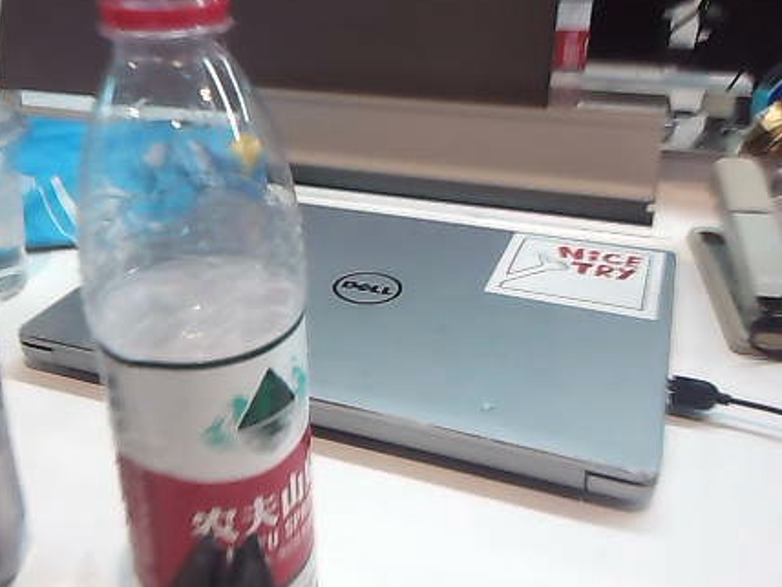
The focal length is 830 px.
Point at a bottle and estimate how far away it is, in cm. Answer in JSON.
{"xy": [192, 240], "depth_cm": 20.6}
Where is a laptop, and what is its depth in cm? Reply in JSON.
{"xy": [496, 350], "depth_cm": 41.1}
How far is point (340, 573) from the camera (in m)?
0.313
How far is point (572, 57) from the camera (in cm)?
68.6
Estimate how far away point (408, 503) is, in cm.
34.6
